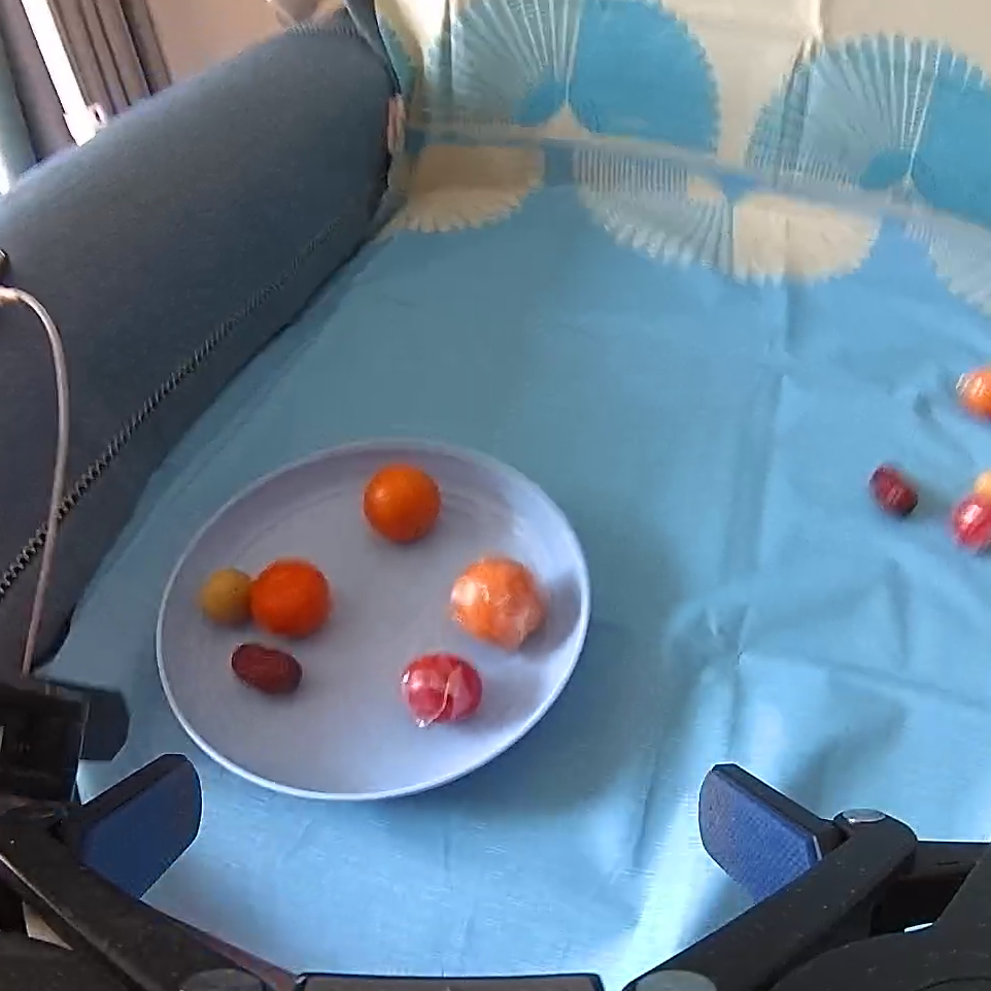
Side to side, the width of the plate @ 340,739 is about 20.0 cm.
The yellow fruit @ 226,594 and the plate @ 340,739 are 9.2 cm apart.
